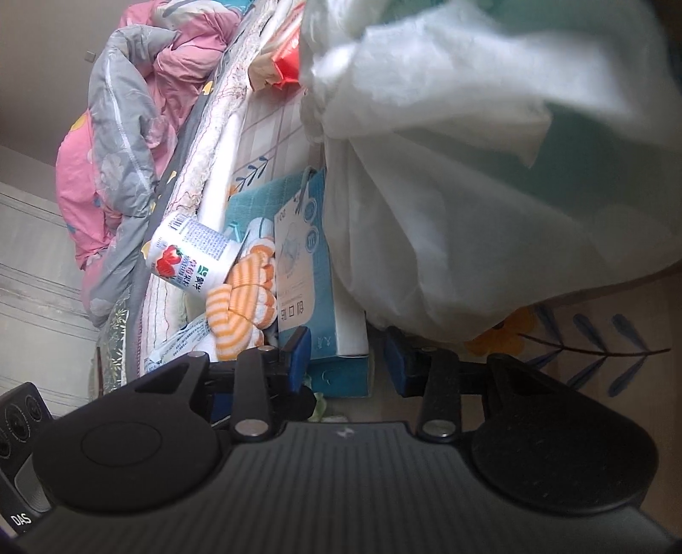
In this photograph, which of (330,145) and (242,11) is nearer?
(330,145)

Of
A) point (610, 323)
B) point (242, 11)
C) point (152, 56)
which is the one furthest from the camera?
point (242, 11)

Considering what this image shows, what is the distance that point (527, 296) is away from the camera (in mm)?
82

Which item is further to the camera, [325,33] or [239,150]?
[239,150]

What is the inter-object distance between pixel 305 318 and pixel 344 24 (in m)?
0.144

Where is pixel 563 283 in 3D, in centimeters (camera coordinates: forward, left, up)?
(7.6, -6.2, -0.6)

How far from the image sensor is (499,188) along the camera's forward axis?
0.073 meters

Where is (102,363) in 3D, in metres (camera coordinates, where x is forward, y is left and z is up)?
(0.479, 0.490, -0.206)

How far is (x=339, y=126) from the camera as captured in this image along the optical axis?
0.102 meters

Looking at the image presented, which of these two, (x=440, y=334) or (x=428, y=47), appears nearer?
(x=428, y=47)

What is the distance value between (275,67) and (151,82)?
2.628 feet

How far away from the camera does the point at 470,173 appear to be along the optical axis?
7.6 centimetres

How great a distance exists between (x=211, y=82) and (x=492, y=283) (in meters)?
0.799

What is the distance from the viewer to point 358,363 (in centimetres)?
13.7

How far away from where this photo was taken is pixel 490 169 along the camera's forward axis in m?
0.072

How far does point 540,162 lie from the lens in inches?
2.48

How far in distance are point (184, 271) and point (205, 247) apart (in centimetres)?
2.3

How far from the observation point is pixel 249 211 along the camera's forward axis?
30.6cm

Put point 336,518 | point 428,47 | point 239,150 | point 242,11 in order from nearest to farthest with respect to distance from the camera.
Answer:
point 336,518, point 428,47, point 239,150, point 242,11

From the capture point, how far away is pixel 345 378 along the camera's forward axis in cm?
13.9

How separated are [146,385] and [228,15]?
108.4 cm

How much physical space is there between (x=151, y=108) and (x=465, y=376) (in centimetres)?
97.4

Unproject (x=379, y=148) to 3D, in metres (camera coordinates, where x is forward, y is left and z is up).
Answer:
(0.093, -0.010, 0.034)
